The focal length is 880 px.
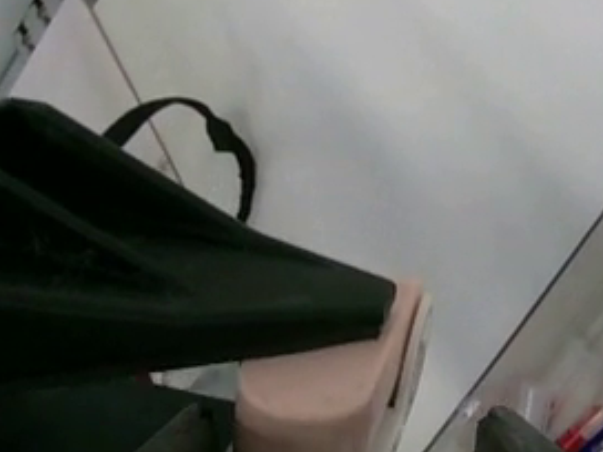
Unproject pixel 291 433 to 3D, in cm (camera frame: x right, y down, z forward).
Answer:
(-0.1, 3.2, 13.2)

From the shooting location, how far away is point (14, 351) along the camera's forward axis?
0.125 m

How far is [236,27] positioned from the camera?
1.938 feet

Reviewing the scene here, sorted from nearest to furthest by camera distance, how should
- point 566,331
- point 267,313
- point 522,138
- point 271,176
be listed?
1. point 267,313
2. point 566,331
3. point 522,138
4. point 271,176

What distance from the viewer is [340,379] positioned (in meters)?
0.138

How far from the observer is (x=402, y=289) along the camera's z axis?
0.158 meters

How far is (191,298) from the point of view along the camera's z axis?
140 millimetres

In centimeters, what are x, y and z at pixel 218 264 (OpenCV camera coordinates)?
(-1.4, 0.7, 15.2)

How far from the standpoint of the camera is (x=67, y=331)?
128 millimetres

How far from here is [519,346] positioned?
1.241 ft

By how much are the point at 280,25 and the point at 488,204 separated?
0.649ft

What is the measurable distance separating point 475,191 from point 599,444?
142 mm

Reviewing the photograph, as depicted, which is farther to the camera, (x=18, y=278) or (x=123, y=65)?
(x=123, y=65)

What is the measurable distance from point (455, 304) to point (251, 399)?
0.326m

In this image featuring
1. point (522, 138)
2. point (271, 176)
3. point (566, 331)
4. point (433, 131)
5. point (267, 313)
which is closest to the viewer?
point (267, 313)

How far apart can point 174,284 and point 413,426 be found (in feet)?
1.120

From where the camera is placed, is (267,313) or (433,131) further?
(433,131)

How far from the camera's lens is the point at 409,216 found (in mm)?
476

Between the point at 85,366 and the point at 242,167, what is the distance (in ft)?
1.427

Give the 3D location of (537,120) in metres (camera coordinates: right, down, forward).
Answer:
(0.116, -0.052, 0.427)

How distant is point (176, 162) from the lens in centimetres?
61.8

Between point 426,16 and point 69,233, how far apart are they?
0.371 m

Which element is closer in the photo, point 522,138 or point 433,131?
point 522,138
